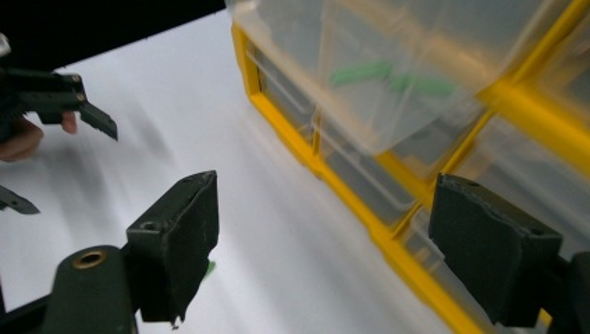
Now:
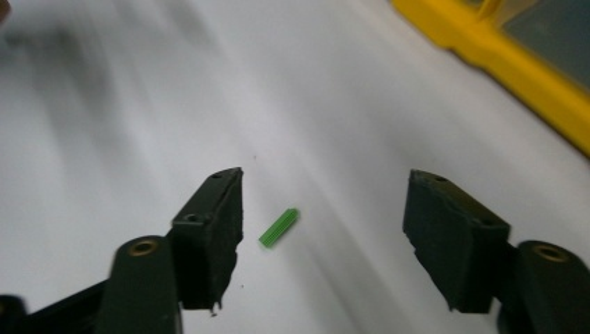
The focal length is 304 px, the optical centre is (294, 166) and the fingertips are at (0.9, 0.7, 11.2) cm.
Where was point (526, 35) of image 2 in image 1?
[333, 166]
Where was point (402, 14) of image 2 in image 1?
[282, 141]
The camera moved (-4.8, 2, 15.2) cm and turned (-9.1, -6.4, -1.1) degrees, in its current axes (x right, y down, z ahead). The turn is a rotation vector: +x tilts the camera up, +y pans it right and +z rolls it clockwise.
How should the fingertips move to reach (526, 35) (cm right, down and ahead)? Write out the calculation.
In image 1: (333, 166)
Lens distortion: small
With the camera's turn undone = (333, 166) rotated by (9.1, 6.4, 1.1) degrees = (369, 118)
Disparity in x = 369 - 526 = -157 px
Pixels from centre = 369 - 294 = 75 px
Depth = (focal length · move right - pixels from centre · move ahead) / disparity = (304 · (-4.8) - 75 · 15.2) / (-157) = (-1459.2 - 1140) / (-157) = -2599.2 / (-157) = 16.6 cm
Right of the camera ≈ 12.8 cm
Down from the camera ≈ -7.3 cm
From the fingertips = (right, down, depth) - fingertips = (12.8, -7.3, 16.6) - (0.9, 0.7, 11.2) = (11.9, -8.0, 5.4) cm
Between the fingers? no
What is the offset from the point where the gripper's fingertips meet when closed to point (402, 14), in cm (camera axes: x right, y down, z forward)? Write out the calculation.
In image 1: (282, 141)
Lens distortion: small
With the camera's turn undone = (282, 141) rotated by (9.1, 6.4, 1.1) degrees = (317, 91)
Disparity in x = 317 - 402 = -85 px
Pixels from centre = 317 - 294 = 23 px
Depth = (focal length · move right - pixels from centre · move ahead) / disparity = (304 · (-4.8) - 23 · 15.2) / (-85) = (-1459.2 - 349.6) / (-85) = -1808.8 / (-85) = 21.3 cm
Right of the camera ≈ 7.7 cm
Down from the camera ≈ -10.8 cm
From the fingertips = (right, down, depth) - fingertips = (7.7, -10.8, 21.3) - (0.9, 0.7, 11.2) = (6.8, -11.5, 10.1) cm
Between the fingers? no
